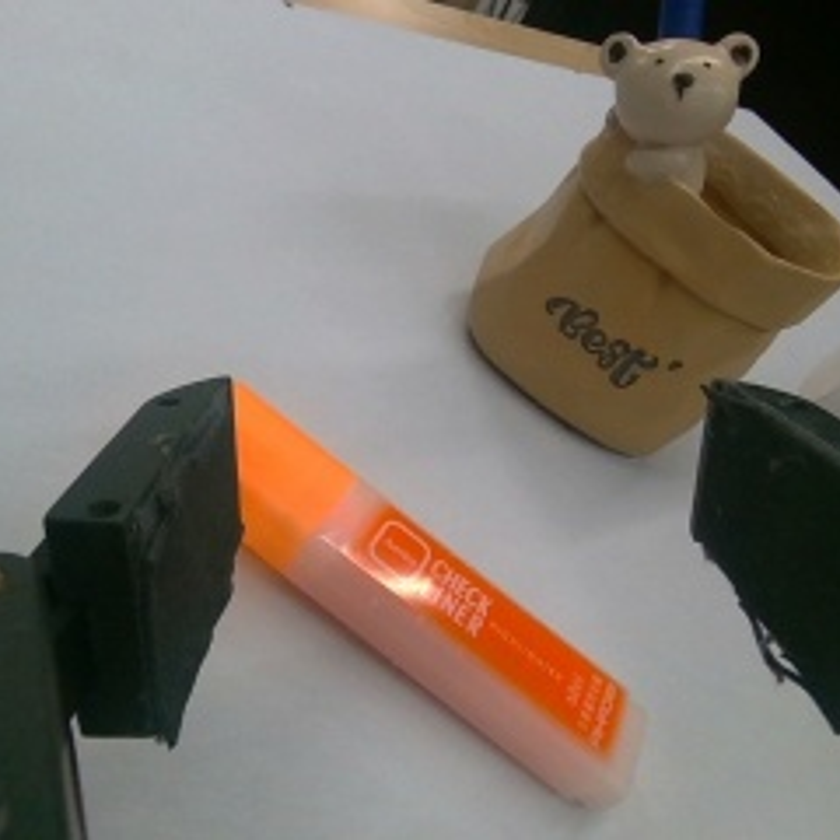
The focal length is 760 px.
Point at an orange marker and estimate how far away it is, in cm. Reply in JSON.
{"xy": [439, 614], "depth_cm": 15.1}
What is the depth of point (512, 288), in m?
0.22
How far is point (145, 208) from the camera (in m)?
0.22
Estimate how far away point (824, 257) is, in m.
0.21
